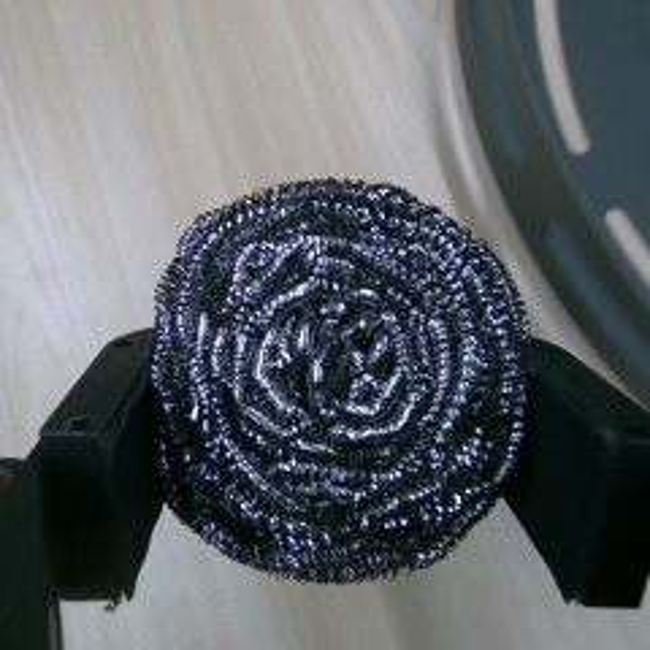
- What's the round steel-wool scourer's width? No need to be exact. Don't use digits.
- five centimetres
